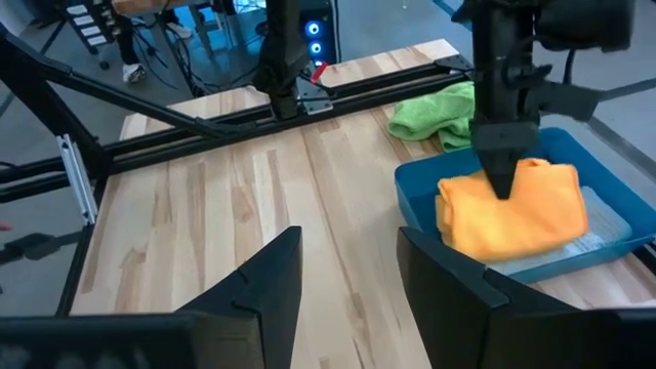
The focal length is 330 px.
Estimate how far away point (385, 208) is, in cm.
49.8
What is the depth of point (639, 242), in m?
0.35
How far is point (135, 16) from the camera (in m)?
1.37
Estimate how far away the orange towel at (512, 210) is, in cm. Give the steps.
Real size ≈ 15.6 cm
Endpoints: (439, 229), (580, 194)
Size in pixels = √((580 - 439)² + (229 - 194)²) = 145 px
Distance = focal length × real size / size in pixels = 330 × 15.6 / 145 = 35.5 cm
